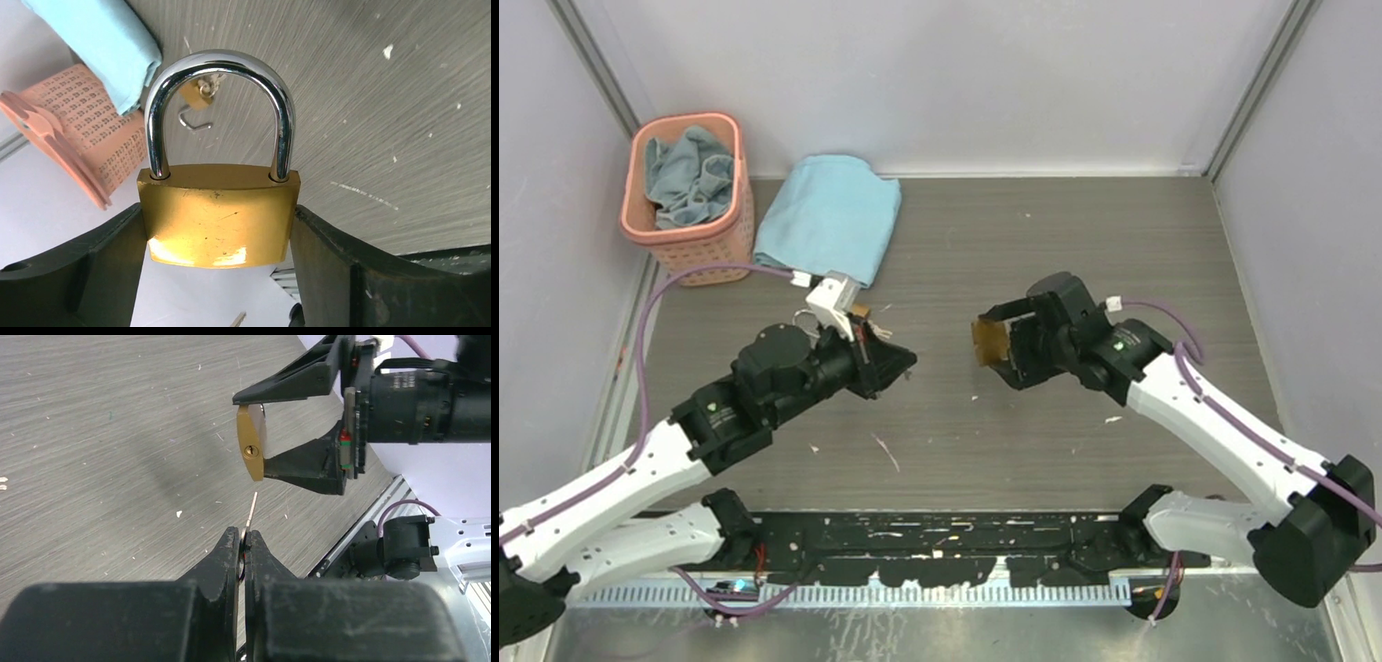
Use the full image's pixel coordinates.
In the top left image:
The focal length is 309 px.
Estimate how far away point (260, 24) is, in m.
0.287
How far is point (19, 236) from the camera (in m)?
0.715
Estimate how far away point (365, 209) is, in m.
0.369
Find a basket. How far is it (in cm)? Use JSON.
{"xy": [86, 138], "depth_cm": 57.1}
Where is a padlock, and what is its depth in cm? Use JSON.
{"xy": [218, 213], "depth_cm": 12.8}
